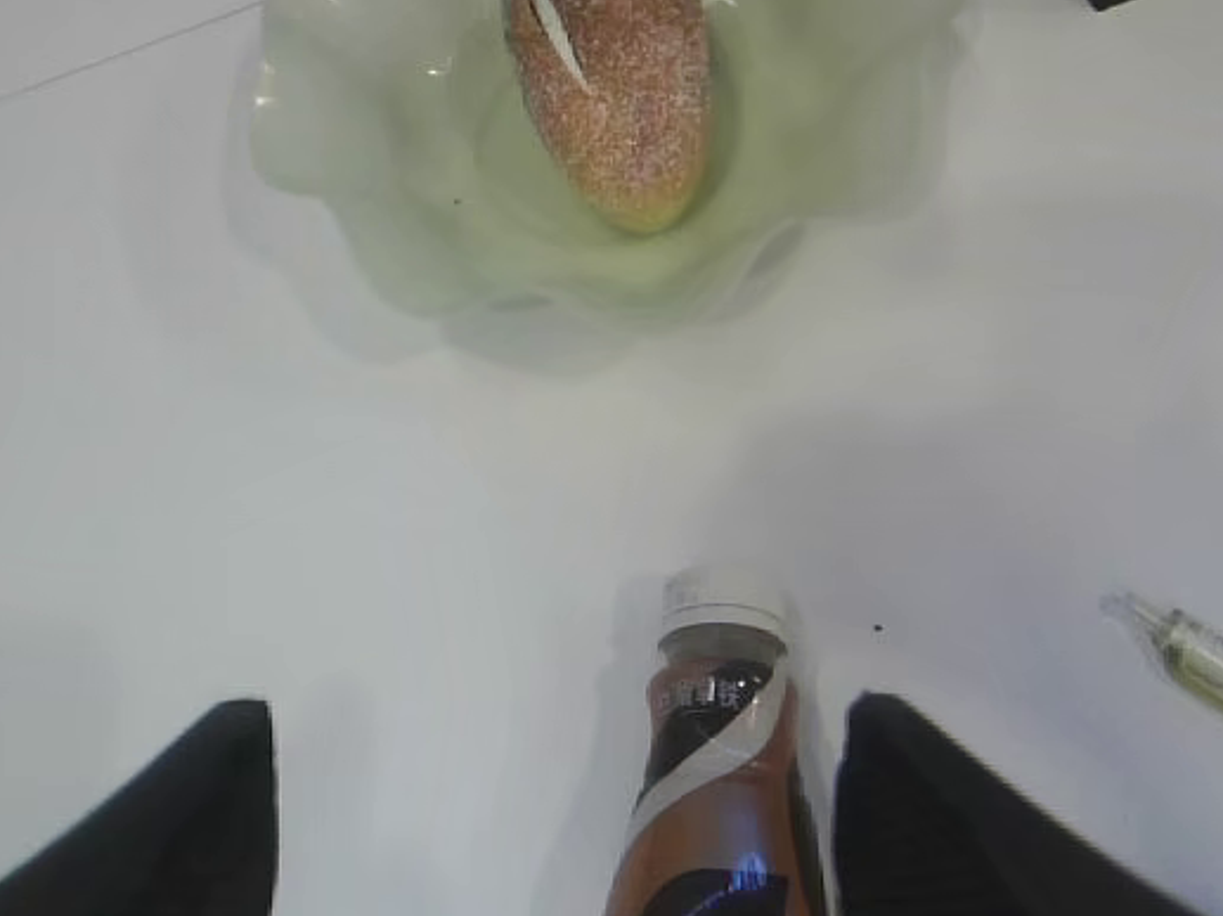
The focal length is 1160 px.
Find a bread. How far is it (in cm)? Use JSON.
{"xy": [606, 36], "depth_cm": 34.2}
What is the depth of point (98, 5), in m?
0.477
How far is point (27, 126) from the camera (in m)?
0.456
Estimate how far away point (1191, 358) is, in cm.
33.5
